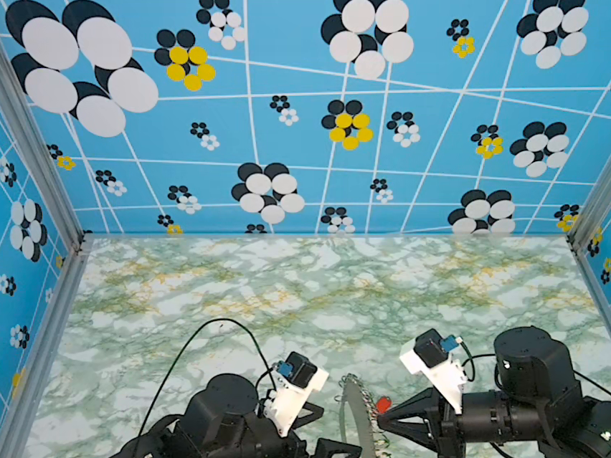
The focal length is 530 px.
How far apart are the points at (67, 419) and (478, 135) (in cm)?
95.6
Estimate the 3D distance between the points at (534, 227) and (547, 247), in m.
0.063
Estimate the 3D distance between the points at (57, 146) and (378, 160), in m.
0.665
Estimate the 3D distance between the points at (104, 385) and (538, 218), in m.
1.006
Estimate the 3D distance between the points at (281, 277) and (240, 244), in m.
0.142
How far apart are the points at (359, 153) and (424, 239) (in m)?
0.270
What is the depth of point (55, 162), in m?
1.105
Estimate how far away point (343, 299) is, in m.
1.110
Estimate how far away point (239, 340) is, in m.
1.051
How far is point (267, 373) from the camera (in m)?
0.608
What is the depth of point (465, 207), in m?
1.205
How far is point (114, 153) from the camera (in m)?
1.091
